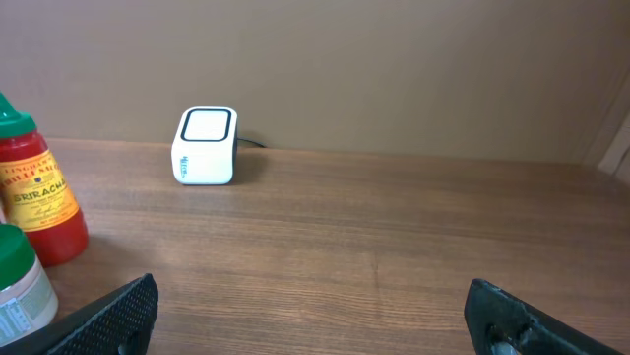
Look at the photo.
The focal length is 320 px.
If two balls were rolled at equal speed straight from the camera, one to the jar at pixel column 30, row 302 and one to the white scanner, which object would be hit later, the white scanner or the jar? The white scanner.
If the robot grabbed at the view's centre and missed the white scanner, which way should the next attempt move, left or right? Left.
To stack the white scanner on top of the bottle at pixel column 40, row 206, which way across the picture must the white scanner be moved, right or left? Left.
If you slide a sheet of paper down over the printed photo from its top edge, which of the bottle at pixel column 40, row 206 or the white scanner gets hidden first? The white scanner.
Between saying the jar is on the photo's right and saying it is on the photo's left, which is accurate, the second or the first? The second.
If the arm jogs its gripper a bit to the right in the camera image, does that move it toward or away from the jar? Away from.
